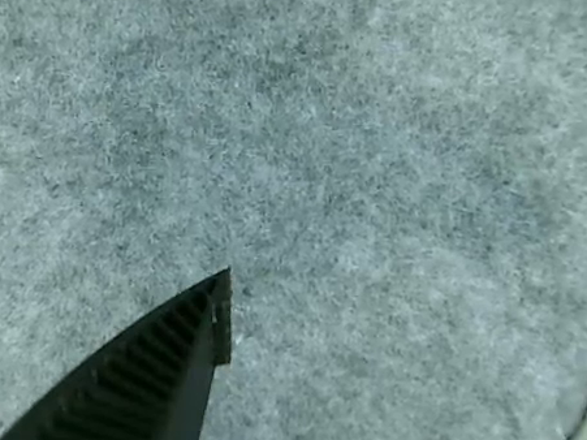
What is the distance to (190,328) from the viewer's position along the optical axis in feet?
0.370

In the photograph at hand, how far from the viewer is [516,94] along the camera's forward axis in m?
0.146

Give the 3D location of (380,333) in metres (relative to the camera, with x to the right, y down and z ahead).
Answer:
(0.021, 0.028, 0.146)

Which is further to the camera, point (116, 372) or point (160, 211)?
point (160, 211)

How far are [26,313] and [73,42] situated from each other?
0.244 feet

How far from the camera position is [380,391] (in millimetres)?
145

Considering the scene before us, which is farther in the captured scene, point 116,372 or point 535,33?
point 535,33

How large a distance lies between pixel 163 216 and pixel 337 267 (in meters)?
0.047

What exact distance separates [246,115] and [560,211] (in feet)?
0.261

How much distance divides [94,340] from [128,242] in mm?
27

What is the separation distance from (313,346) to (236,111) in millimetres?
63

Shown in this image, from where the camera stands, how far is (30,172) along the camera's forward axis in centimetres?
15.6

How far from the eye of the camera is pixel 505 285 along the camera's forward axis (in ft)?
0.471

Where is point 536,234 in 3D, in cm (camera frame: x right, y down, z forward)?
(5.7, 0.3, 14.4)

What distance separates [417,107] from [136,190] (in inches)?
2.97

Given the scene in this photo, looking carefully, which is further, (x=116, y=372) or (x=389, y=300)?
(x=389, y=300)

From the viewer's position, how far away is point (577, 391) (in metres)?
0.140

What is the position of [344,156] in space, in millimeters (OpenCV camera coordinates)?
(13, -16, 149)

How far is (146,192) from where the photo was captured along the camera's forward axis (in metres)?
0.153

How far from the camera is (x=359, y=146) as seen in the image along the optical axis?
5.85 inches

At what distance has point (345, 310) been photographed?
14.7 cm
